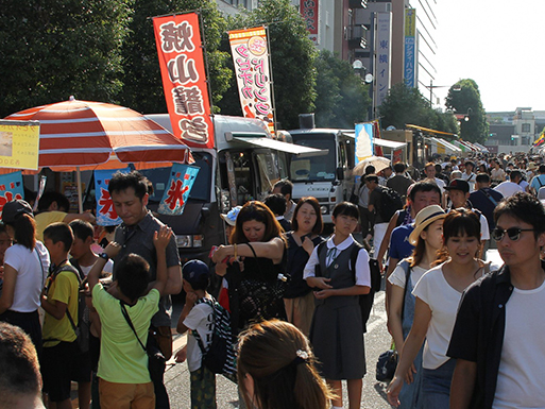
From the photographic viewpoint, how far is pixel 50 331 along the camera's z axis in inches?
231

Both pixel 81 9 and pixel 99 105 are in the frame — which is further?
pixel 81 9

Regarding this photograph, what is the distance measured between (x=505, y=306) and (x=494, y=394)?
0.37m

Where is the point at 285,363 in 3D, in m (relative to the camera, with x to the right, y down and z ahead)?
(0.04, 0.46, 2.32)

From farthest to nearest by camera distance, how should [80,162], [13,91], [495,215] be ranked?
[13,91]
[80,162]
[495,215]

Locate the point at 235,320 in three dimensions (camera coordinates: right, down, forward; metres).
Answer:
(-0.25, 0.80, 5.53)

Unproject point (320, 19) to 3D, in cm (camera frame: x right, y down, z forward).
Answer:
(319, -1216, 5261)

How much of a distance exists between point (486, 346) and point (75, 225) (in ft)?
12.8

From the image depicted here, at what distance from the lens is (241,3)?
3527 cm

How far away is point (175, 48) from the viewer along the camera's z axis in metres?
12.2

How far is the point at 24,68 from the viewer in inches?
584

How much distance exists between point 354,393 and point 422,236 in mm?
1494

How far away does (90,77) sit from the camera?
603 inches

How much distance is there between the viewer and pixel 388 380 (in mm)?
5649

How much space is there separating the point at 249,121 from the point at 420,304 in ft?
39.1

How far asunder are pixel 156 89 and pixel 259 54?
3.69 metres

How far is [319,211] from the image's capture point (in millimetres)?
6120

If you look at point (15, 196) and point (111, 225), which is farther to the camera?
point (111, 225)

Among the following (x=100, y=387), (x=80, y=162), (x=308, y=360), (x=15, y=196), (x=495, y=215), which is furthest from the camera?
(x=80, y=162)

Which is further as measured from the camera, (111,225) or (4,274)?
(111,225)

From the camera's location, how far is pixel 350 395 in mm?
5740

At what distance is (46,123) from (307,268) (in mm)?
5769

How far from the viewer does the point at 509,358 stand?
10.3 ft
